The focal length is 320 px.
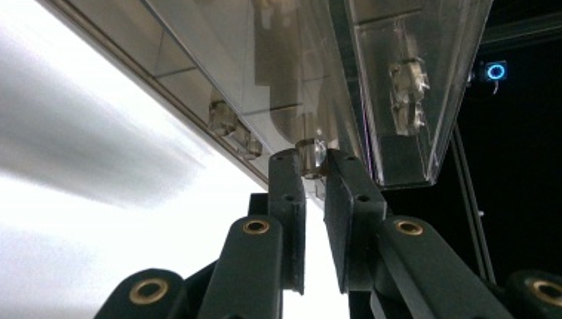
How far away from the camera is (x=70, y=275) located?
0.271 ft

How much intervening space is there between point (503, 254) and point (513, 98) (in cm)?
57.9

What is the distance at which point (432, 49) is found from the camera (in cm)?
7.9

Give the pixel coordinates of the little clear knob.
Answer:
(310, 158)

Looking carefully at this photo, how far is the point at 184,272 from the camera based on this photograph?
0.127m

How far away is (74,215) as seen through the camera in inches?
3.37

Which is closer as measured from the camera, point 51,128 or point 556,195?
point 51,128

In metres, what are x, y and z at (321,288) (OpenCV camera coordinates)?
(0.039, 0.125, 0.311)

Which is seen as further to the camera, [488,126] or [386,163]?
[488,126]

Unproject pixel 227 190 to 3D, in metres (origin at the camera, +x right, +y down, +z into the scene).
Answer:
(-0.028, 0.016, 0.167)

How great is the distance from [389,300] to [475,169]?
124.0 cm

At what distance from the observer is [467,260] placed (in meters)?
1.016

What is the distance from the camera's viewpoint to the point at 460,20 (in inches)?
2.78

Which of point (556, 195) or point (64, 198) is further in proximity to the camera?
point (556, 195)

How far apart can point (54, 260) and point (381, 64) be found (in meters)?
0.097

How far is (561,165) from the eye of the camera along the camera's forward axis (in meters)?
1.061

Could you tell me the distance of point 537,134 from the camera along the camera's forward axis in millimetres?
1115

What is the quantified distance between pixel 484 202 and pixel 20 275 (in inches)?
49.27
